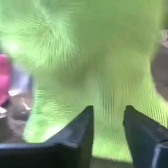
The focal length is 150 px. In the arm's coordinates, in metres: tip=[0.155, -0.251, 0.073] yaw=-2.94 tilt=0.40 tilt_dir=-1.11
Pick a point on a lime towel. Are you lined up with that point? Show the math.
Lime towel: pixel (97, 71)
Going straight down, the gripper lands at: (111, 107)
Gap right in the image ≈ -0.011 m
Gap up in the image ≈ 0.031 m
Image right, in the arm's axes = (cos(yaw), sin(yaw)) = (cos(-2.94), sin(-2.94)) = (-0.980, -0.200)
Image up, in the arm's axes = (-sin(yaw), cos(yaw)) = (0.200, -0.980)
Move = gap right × image right + gap up × image up = -0.011 × (-0.980, -0.200) + 0.031 × (0.200, -0.980) = (0.017, -0.028) m
New position = tip + move = (0.155, -0.251) + (0.017, -0.028) = (0.172, -0.279) m
Distance to move = √(0.017² + (-0.028)²) = 0.033 m
Lined up (within 0.02 m)? 0.033 ≥ 0.02, so no
